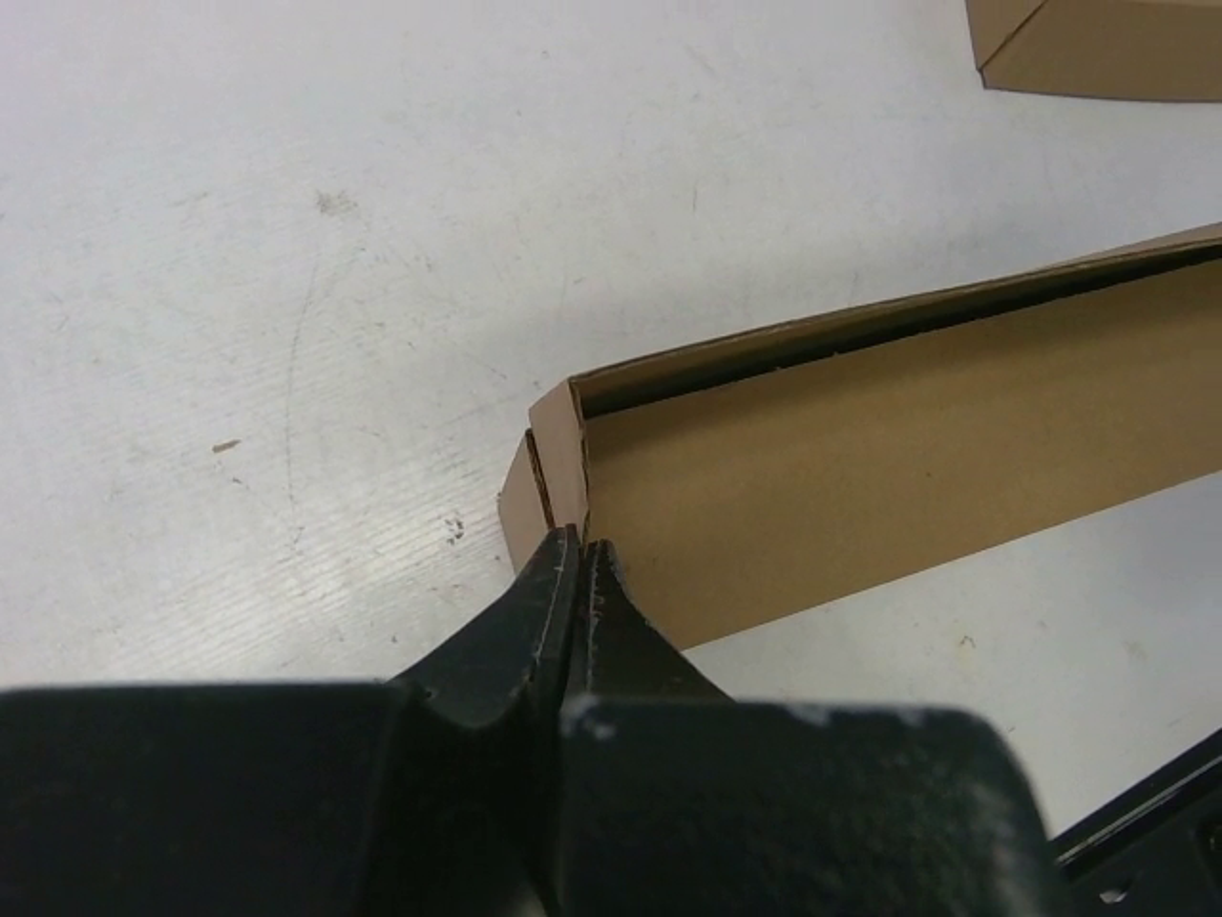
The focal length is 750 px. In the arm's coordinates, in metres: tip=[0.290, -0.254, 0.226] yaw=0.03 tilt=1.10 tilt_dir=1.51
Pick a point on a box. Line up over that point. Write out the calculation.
Box: pixel (770, 472)
Spot straight below the gripper: (520, 594)
Gap right in the picture ≈ 0.056 m
Gap up in the picture ≈ 0.027 m
Picture right, in the arm's axes = (cos(yaw), sin(yaw)) = (cos(0.03), sin(0.03)) = (1.000, 0.030)
Picture up, in the arm's axes = (-sin(yaw), cos(yaw)) = (-0.030, 1.000)
Move = gap right × picture right + gap up × picture up = 0.056 × (1.000, 0.030) + 0.027 × (-0.030, 1.000) = (0.055, 0.029) m
Goal = tip + move = (0.290, -0.254) + (0.055, 0.029) = (0.345, -0.225) m
Length of the move = √(0.055² + 0.029²) = 0.062 m
Lined up already (within 0.02 m)? 0.062 ≥ 0.02, so no
